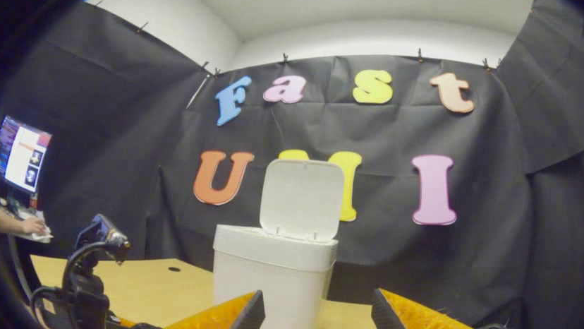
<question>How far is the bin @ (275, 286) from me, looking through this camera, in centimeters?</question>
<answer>29.5</answer>
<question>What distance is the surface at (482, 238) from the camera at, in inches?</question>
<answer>21.7</answer>
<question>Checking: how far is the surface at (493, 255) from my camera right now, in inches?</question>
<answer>19.7</answer>
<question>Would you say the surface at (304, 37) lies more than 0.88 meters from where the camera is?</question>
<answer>Yes</answer>
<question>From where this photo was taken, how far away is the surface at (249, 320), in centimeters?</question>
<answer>10.2</answer>
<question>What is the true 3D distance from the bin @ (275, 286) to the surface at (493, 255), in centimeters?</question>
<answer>80.0</answer>
